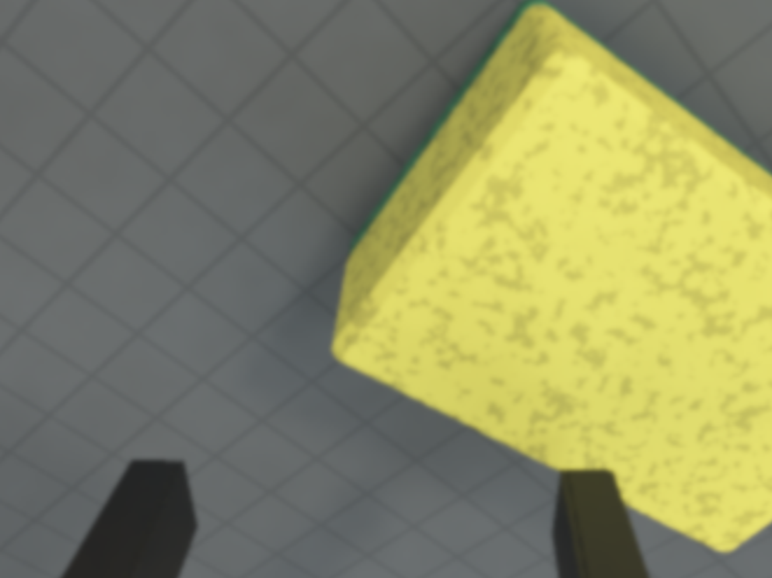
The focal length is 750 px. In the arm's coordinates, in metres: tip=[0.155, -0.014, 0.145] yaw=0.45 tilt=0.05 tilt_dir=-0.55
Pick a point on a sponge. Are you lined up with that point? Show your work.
Sponge: at (633, 292)
Where the gripper would land: (388, 320)
Gap right in the image ~ 0.041 m
Gap up in the image ~ 0.031 m
Image right, in the arm's axes = (cos(yaw), sin(yaw)) = (cos(0.45), sin(0.45)) = (0.900, 0.435)
Image up, in the arm's axes = (-sin(yaw), cos(yaw)) = (-0.435, 0.900)
Move = gap right * image right + gap up * image up = 0.041 * (0.900, 0.435) + 0.031 * (-0.435, 0.900) = (0.023, 0.046) m
New position = tip + move = (0.155, -0.014) + (0.023, 0.046) = (0.178, 0.032) m
Distance to move = sqrt(0.023**2 + 0.046**2) = 0.051 m
Lined up (within 0.02 m)? 0.051 >= 0.02, so no
